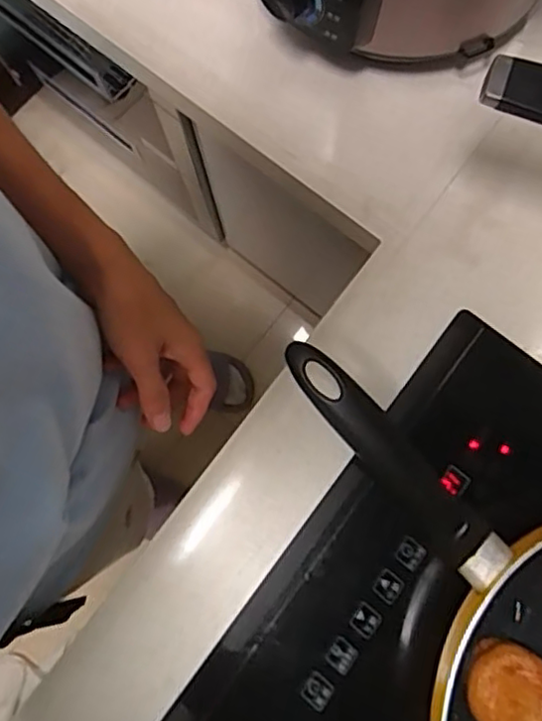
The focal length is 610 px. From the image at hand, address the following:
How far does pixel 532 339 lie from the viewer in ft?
1.585

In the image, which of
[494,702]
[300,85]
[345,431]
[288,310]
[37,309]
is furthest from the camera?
[288,310]

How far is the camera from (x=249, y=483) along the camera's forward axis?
1.609 ft

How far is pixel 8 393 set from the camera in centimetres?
30.7

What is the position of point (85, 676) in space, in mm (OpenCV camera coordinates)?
(-129, 210, 479)

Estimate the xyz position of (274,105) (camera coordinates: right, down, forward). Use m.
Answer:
(0.004, -0.231, 0.514)

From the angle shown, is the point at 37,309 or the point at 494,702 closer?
the point at 37,309

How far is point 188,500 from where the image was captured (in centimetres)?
49.5

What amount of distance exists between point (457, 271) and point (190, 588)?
12.25 inches

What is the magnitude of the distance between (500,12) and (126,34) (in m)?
0.336

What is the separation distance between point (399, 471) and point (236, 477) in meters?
0.140

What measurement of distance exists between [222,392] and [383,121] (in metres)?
0.837

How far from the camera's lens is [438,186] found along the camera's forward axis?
0.504 metres

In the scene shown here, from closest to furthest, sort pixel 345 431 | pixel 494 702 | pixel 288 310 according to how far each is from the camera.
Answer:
1. pixel 345 431
2. pixel 494 702
3. pixel 288 310

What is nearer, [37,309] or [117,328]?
[37,309]

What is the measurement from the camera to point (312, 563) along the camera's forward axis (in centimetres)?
47.3

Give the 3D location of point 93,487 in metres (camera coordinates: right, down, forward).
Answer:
(-0.121, 0.081, 0.444)

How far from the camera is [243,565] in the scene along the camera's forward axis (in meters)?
0.481

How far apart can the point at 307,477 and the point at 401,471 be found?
0.100 m

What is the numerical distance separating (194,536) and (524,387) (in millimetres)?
272

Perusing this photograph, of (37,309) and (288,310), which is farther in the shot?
(288,310)

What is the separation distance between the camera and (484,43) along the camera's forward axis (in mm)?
473

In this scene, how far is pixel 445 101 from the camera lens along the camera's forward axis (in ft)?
1.681
